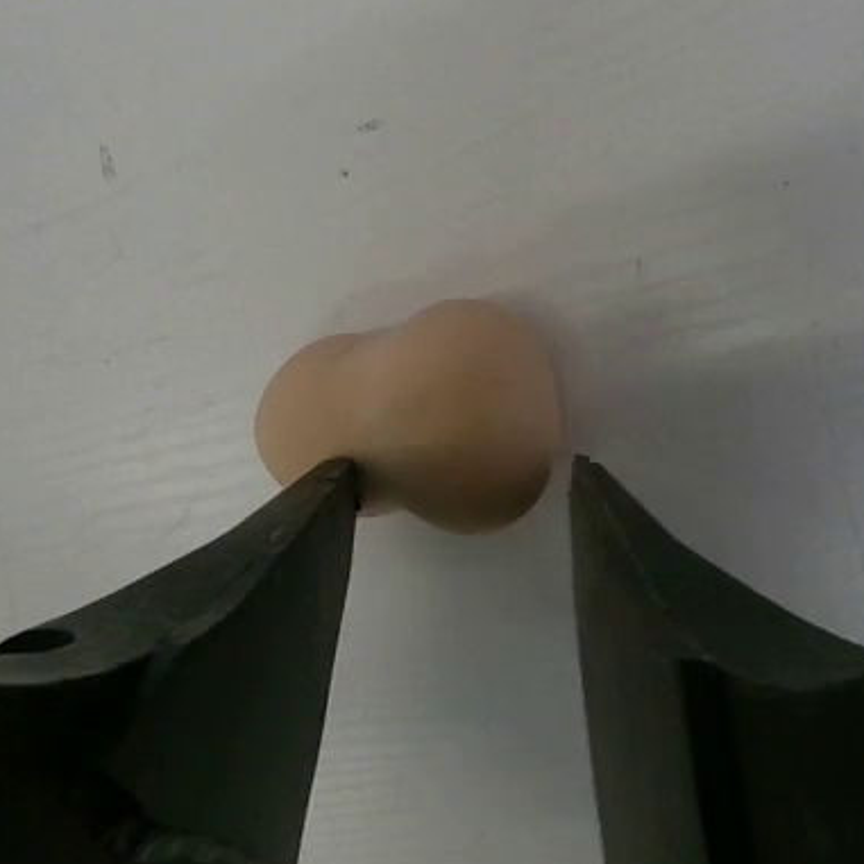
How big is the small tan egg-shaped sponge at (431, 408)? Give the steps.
True span ≈ 5.1 cm
Opposite edges: (274, 374), (560, 436)
Apparent span = √((560 − 274)² + (436 − 374)²) = 293 px
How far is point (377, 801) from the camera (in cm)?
18.2
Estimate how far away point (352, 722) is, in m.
0.183
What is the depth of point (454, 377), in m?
0.133
